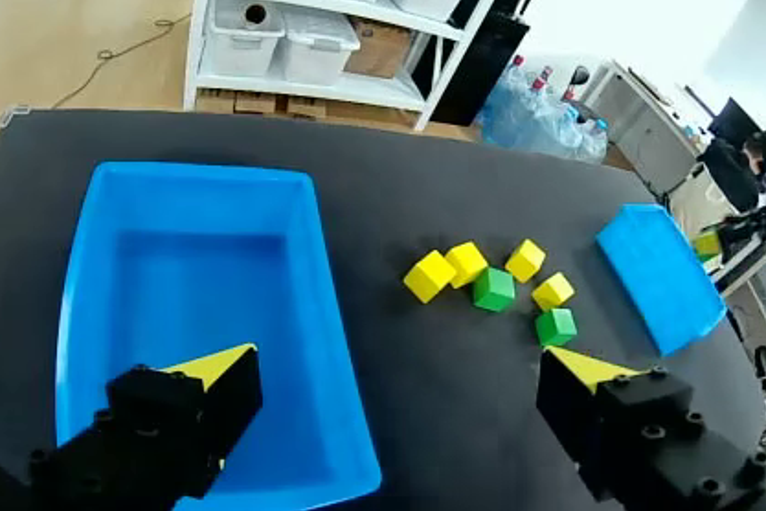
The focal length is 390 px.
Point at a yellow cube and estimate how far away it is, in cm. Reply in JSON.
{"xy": [436, 271], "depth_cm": 33.5}
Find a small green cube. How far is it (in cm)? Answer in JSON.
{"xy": [493, 285], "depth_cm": 35.4}
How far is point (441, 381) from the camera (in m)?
0.297
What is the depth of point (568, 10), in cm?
199.4
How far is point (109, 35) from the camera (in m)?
1.422
